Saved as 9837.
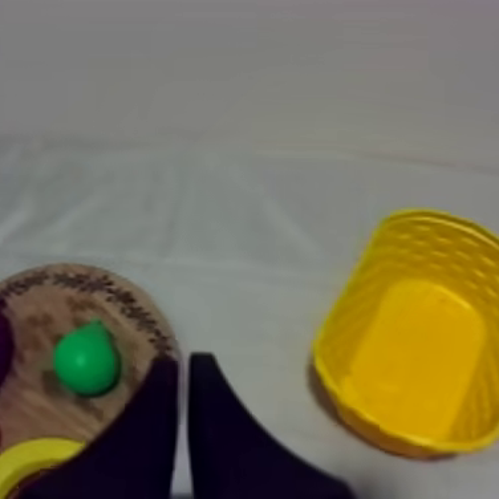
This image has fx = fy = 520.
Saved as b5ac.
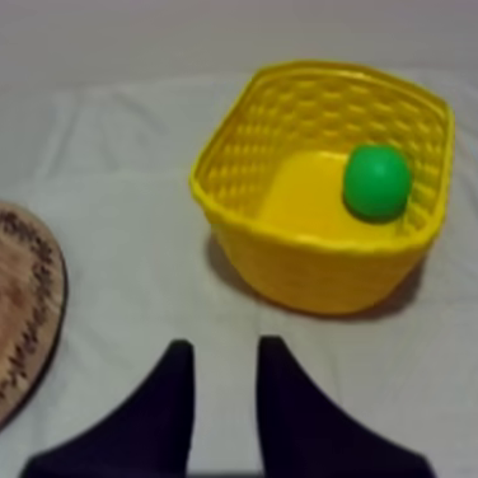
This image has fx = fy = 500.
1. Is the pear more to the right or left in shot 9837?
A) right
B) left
B
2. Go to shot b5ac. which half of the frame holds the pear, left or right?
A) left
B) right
B
